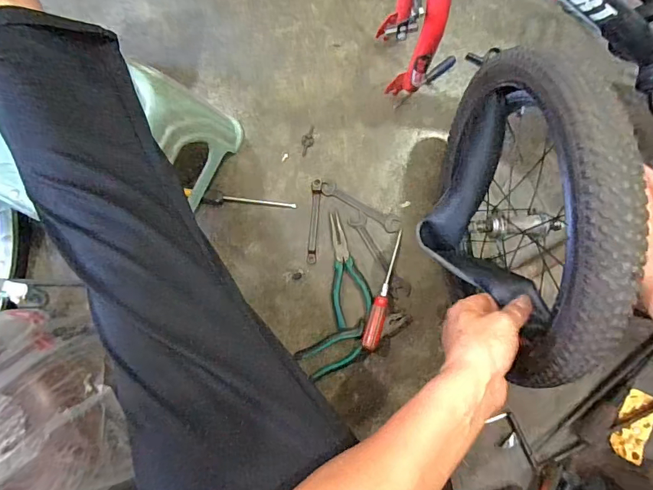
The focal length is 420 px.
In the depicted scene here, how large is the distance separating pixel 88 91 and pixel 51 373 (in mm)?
314

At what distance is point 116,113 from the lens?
0.467m

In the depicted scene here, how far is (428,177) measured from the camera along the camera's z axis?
0.706 m

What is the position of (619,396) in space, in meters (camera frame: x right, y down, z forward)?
(0.470, 0.243, 0.674)

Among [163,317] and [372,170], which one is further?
[372,170]

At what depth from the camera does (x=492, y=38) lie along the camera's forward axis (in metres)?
0.711

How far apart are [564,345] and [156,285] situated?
37.9 centimetres

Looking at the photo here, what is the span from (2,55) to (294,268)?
1.512 ft

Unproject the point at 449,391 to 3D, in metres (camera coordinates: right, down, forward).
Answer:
(0.103, 0.123, 0.354)

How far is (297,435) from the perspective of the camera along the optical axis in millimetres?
380

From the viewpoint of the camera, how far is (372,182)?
2.346 feet

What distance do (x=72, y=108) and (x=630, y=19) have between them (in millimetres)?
651

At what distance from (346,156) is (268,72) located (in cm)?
20.0

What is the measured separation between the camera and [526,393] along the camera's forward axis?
691mm

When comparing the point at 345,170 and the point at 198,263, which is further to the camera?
the point at 345,170

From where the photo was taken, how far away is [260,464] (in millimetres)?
360

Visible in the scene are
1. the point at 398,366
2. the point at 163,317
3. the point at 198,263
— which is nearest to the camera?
the point at 163,317

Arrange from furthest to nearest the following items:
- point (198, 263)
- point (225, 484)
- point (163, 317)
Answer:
point (198, 263) → point (163, 317) → point (225, 484)

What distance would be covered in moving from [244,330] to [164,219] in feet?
0.462

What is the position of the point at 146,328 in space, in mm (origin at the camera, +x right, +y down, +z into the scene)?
(-161, 75, 376)

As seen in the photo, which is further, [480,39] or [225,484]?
[480,39]

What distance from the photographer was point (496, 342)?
0.376 metres

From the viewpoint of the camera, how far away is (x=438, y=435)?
33.5 cm
